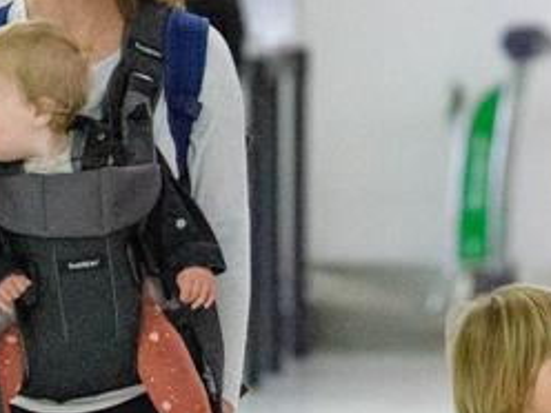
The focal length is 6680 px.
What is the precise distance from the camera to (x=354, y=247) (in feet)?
110

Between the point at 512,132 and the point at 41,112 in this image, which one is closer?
the point at 41,112

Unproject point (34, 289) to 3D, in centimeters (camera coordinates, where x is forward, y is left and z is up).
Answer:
(792, 29, -10)

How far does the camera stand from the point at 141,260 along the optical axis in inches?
316

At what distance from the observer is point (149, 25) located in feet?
26.7

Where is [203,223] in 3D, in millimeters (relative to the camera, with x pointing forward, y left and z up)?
(8046, 87, -20)

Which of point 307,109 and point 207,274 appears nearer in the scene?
point 207,274

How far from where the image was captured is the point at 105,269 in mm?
7912

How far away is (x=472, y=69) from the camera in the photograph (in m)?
33.1

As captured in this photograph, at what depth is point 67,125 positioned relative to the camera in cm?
797

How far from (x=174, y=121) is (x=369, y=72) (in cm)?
2512

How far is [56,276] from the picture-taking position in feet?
26.0

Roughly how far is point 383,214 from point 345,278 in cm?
40

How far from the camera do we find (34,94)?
7830 millimetres

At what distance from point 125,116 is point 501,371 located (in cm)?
72

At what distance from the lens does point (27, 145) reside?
7.91 metres

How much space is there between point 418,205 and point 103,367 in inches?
999

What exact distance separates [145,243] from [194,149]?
234 mm

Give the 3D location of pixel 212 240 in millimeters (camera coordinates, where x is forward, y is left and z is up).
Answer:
(8039, 76, -41)

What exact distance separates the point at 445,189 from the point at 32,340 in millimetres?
25280

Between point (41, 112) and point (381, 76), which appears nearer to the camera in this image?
point (41, 112)
